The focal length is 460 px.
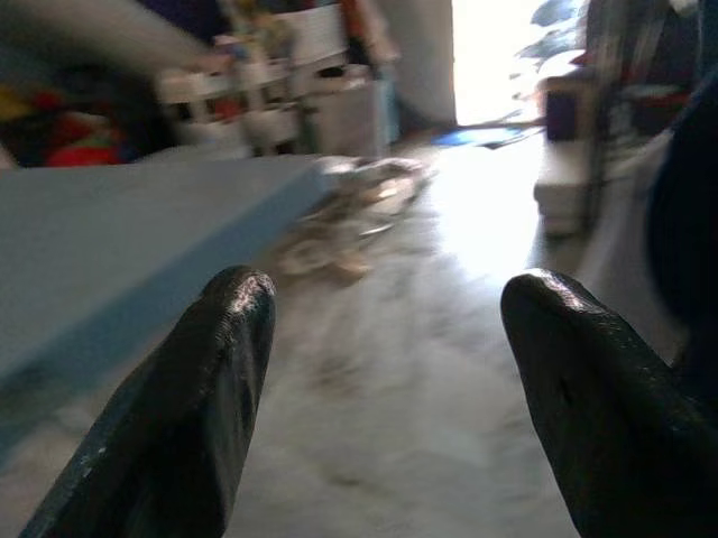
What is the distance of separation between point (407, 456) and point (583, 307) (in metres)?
0.959

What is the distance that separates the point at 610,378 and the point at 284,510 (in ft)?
3.173

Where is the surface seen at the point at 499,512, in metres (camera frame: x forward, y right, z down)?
(0.839, 0.252, 0.451)

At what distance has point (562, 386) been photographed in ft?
0.250

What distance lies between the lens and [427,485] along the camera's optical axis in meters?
0.895

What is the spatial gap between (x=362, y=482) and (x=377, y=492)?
0.038m

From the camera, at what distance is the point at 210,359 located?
6.4 cm

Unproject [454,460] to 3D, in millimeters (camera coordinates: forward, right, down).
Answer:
(931, 187, 391)

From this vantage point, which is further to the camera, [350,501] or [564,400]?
[350,501]

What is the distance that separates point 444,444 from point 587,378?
97.3 centimetres

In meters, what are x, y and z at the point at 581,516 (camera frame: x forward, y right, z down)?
(0.072, 0.034, 0.039)

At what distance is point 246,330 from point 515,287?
0.056 m

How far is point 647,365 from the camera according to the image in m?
0.062

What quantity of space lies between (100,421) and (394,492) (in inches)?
36.88

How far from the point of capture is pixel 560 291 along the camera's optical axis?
84 millimetres

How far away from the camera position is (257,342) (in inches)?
3.42

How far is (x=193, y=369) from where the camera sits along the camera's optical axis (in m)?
0.062

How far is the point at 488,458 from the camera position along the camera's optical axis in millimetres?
923

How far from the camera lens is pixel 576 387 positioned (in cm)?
7.2
